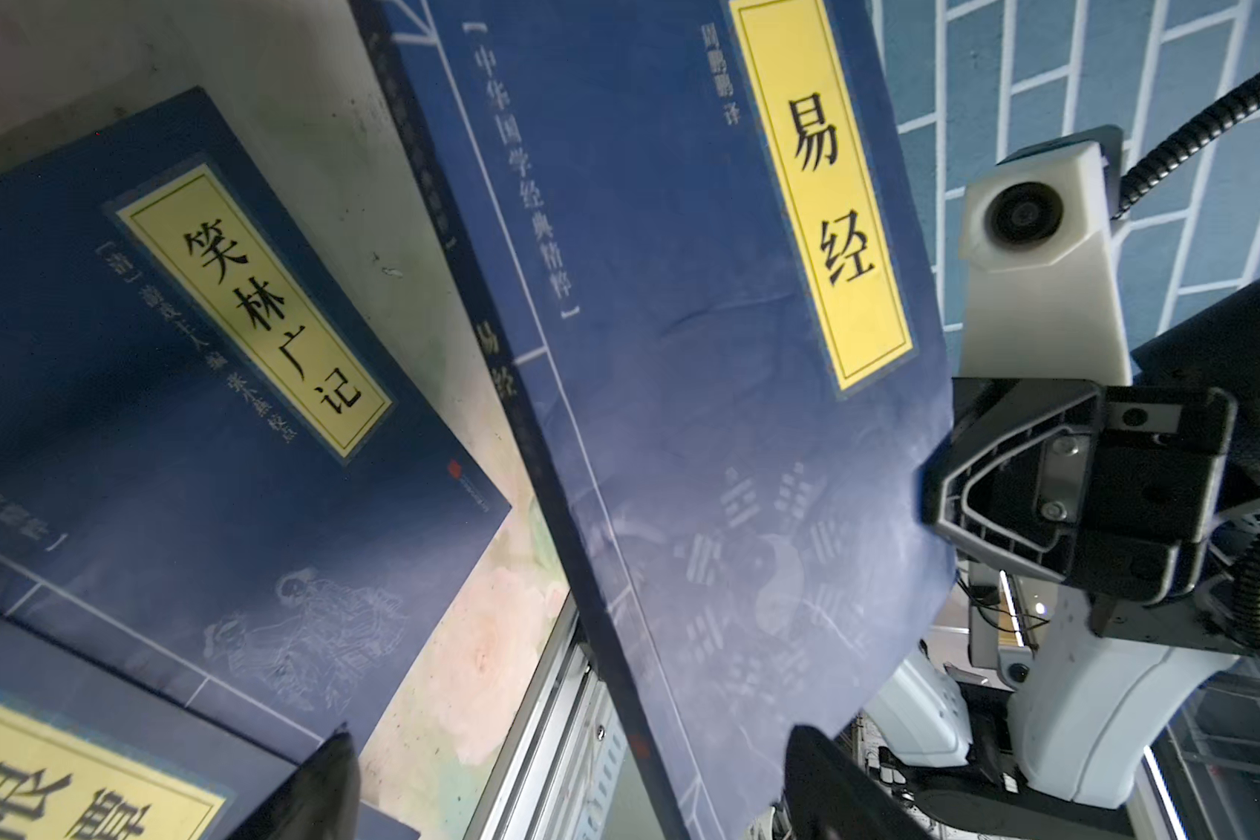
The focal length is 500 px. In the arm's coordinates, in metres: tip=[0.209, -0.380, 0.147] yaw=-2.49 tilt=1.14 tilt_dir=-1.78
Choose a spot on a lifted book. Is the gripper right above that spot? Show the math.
Lifted book: at (687, 362)
Where the gripper would land: (225, 675)
Offset right in the picture ~ 0.027 m
Offset up in the picture ~ 0.077 m
Picture right, in the arm's axes = (cos(yaw), sin(yaw)) = (cos(-2.49), sin(-2.49)) = (-0.795, -0.606)
Picture up, in the arm's axes = (-sin(yaw), cos(yaw)) = (0.606, -0.795)
Move = offset right * picture right + offset up * picture up = 0.027 * (-0.795, -0.606) + 0.077 * (0.606, -0.795) = (0.025, -0.078) m
Target = tip + move = (0.209, -0.380) + (0.025, -0.078) = (0.234, -0.458) m
Length of the move = sqrt(0.025**2 + (-0.078)**2) = 0.082 m
Lined up (within 0.02 m)? 0.082 >= 0.02, so no
